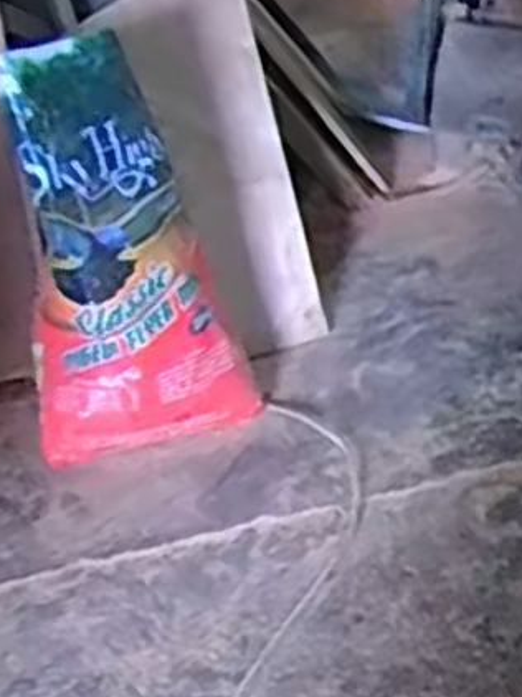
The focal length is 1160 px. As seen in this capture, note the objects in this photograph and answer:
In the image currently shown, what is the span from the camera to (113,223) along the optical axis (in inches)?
76.73

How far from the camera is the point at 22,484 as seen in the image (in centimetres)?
207.5

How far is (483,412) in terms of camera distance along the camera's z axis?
7.016 feet

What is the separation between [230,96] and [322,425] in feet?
2.181

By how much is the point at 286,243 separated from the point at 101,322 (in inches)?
20.20

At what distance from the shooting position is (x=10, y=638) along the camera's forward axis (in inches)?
69.90

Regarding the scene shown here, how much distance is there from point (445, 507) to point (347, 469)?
0.188 meters

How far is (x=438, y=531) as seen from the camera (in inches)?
75.06

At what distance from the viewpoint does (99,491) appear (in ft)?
6.685

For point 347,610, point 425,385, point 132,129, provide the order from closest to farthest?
point 347,610
point 132,129
point 425,385

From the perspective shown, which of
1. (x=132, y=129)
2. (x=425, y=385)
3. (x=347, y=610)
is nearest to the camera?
(x=347, y=610)

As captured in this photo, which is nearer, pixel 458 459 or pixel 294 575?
pixel 294 575

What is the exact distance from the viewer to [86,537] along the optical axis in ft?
6.368

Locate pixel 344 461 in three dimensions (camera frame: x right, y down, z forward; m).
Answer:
(0.148, 0.201, 2.041)

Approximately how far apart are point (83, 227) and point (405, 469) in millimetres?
678

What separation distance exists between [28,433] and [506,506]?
908 mm

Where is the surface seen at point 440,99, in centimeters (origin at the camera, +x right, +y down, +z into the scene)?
(39.1, -53.6, 256.5)

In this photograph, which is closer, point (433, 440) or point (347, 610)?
point (347, 610)

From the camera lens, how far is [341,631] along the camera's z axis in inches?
68.34

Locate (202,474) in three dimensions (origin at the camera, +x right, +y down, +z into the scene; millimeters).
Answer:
(-101, 220, 2013)

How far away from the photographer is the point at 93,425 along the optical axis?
2051 millimetres

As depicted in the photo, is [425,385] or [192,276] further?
[425,385]

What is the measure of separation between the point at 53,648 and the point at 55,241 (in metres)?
0.655
